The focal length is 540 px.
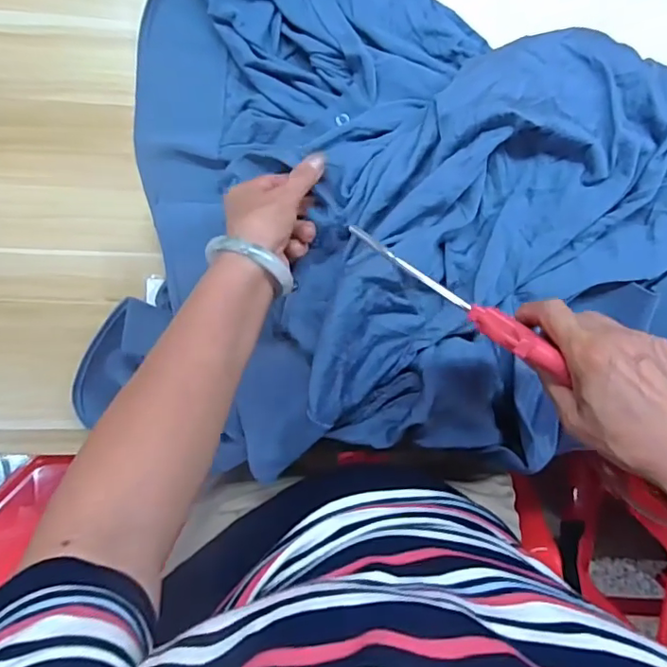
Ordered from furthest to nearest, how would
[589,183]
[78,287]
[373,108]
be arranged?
1. [78,287]
2. [373,108]
3. [589,183]

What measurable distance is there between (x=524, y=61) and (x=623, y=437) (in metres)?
0.326

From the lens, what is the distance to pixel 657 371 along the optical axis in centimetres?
31.5

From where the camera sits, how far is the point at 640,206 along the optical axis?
45.0 centimetres

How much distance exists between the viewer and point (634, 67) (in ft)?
1.417

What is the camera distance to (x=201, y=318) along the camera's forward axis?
38.8cm

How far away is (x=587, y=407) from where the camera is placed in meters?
0.325

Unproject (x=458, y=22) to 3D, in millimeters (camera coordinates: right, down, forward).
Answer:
(122, -306, 485)

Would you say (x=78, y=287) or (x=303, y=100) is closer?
(x=303, y=100)

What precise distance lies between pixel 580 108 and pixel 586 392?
26.3cm

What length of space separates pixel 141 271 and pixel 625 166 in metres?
0.463

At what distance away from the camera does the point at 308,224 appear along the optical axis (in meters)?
0.452

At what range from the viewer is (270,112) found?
503 mm

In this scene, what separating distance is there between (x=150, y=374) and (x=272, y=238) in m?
0.126

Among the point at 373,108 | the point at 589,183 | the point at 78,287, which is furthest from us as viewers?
the point at 78,287

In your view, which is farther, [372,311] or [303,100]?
[303,100]

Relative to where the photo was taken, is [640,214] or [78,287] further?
[78,287]

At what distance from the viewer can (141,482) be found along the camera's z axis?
1.149 feet

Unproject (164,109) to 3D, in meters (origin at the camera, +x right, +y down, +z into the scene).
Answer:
(-0.157, -0.213, 0.507)

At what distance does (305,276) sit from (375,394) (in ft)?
0.398

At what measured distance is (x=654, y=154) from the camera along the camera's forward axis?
1.433 feet

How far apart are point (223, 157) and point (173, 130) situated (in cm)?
5.2

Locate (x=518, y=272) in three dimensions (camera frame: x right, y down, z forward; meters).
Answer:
(0.166, -0.056, 0.462)
